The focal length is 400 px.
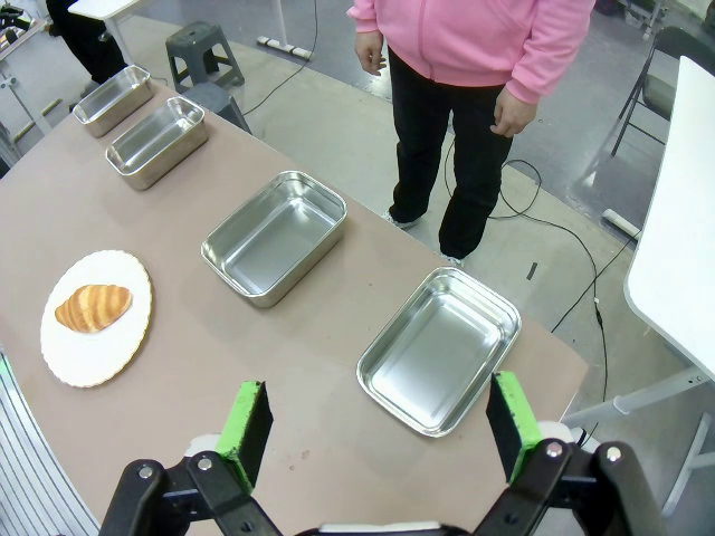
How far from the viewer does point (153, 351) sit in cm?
49.7

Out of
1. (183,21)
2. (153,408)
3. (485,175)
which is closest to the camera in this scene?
(153,408)

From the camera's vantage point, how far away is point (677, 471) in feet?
3.562

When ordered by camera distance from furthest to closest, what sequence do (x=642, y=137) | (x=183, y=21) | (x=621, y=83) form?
(x=183, y=21) > (x=621, y=83) > (x=642, y=137)

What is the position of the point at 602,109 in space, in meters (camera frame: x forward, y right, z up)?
(2.018, 1.516, 1.034)

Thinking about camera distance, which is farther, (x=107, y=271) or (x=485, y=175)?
(x=485, y=175)

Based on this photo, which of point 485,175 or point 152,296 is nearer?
point 152,296

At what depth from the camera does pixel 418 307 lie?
0.493 metres

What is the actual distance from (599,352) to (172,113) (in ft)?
5.226

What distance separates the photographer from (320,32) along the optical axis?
2431 mm

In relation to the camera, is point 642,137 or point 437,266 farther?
point 642,137

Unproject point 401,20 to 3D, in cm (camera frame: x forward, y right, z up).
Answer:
(70.3, 8.9, 52.3)

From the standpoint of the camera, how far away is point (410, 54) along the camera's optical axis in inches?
30.50

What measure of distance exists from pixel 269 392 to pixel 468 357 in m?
0.250

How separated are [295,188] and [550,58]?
1.737ft

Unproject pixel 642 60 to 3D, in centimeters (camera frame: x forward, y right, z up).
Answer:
(236.5, 235.1, 178.2)

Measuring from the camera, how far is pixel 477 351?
1.598 feet

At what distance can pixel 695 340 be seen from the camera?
481mm

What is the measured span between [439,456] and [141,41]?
12.104ft

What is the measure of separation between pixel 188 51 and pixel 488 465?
2.235 metres

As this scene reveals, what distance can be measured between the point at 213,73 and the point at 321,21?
955mm

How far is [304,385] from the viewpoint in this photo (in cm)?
47.4

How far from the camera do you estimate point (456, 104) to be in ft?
2.948
